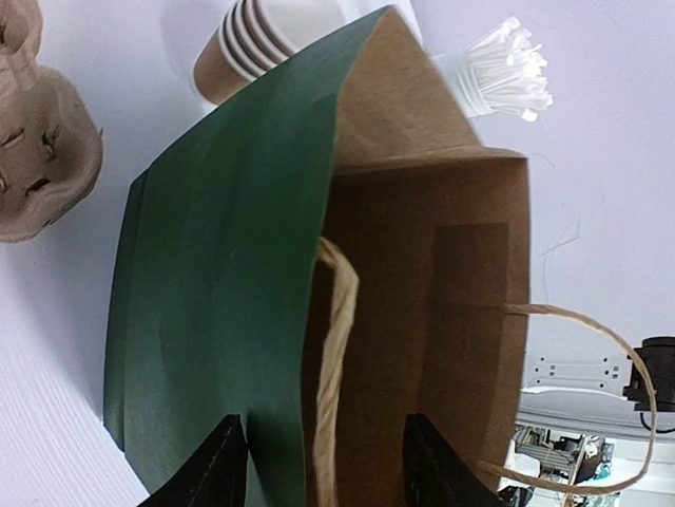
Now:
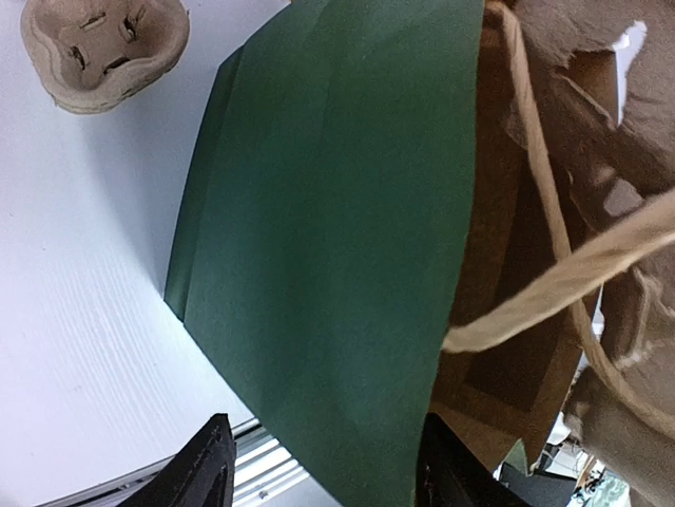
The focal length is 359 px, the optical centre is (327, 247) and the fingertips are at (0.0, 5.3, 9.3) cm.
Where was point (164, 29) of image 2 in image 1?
[78, 151]
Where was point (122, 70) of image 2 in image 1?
[41, 199]
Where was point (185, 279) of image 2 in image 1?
[119, 412]
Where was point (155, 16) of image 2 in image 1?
[69, 137]
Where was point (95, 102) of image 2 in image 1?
[17, 235]
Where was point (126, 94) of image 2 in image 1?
[44, 225]
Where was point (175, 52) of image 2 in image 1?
[90, 178]
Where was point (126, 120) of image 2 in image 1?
[48, 244]
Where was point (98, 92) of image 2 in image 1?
[19, 222]
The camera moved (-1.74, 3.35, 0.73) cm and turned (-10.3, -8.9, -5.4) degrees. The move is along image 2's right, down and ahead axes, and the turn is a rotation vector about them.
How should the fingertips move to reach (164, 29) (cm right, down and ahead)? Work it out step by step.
Match in image 1: (78, 151)
Lens distortion: too large to triangulate
Depth by eye ≈ 19.5 cm
Right of the camera ≈ -11.1 cm
Down from the camera ≈ -14.8 cm
From the fingertips = (right, down, depth) - fingertips = (-11.1, -14.8, 19.5) - (0.0, 5.3, 9.3) = (-11.1, -20.1, 10.2) cm
Between the fingers? no
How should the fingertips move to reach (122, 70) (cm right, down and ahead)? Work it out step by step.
Match in image 1: (41, 199)
Lens distortion: too large to triangulate
Depth by eye ≈ 18.3 cm
Right of the camera ≈ -13.0 cm
Down from the camera ≈ -11.2 cm
From the fingertips = (right, down, depth) - fingertips = (-13.0, -11.2, 18.3) - (0.0, 5.3, 9.3) = (-13.0, -16.5, 9.0) cm
Between the fingers? no
